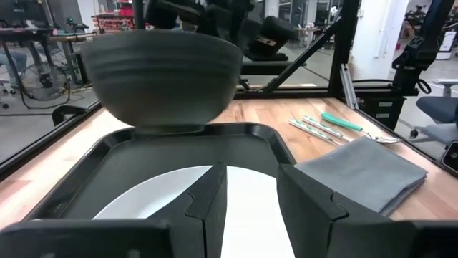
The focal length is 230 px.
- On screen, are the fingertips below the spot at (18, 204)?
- No.
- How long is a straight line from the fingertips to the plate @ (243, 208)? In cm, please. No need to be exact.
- 21 centimeters.
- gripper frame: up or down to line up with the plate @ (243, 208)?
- Down.
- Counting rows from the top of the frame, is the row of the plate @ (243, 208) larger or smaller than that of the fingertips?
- Larger.
